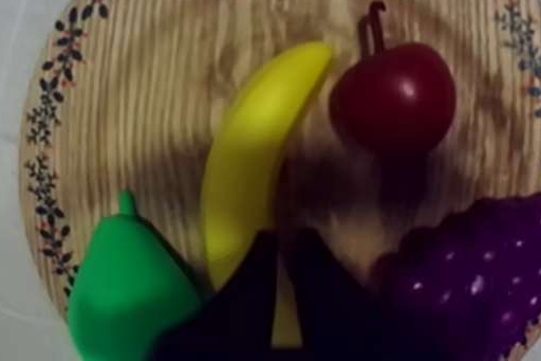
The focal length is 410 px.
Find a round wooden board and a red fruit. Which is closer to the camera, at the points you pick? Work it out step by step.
Round wooden board: at (170, 29), depth ≈ 20.5 cm
Red fruit: at (394, 90), depth ≈ 15.3 cm
Comparison: 15.3 < 20.5
Closer to the camera: red fruit
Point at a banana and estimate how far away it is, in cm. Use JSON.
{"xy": [266, 110], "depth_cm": 17.9}
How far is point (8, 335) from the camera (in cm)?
24.3
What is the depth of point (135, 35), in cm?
20.3
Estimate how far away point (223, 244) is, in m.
0.184
